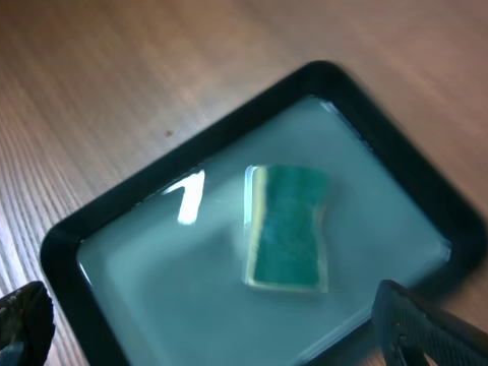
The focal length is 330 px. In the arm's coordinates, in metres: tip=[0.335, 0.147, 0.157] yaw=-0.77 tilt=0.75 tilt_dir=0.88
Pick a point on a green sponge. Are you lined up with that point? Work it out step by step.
Green sponge: at (286, 189)
Spot straight below the gripper: (227, 289)
Offset right in the image ≈ 0.044 m
Offset up in the image ≈ 0.071 m
Image right, in the arm's axes = (cos(yaw), sin(yaw)) = (cos(-0.77), sin(-0.77)) = (0.718, -0.696)
Image up, in the arm's axes = (-sin(yaw), cos(yaw)) = (0.696, 0.718)
Move = offset right * image right + offset up * image up = 0.044 * (0.718, -0.696) + 0.071 * (0.696, 0.718) = (0.081, 0.020) m
Target = tip + move = (0.335, 0.147) + (0.081, 0.020) = (0.416, 0.167) m
Distance to move = sqrt(0.081^2 + 0.020^2) = 0.083 m
Lined up (within 0.02 m)? 0.083 >= 0.02, so no
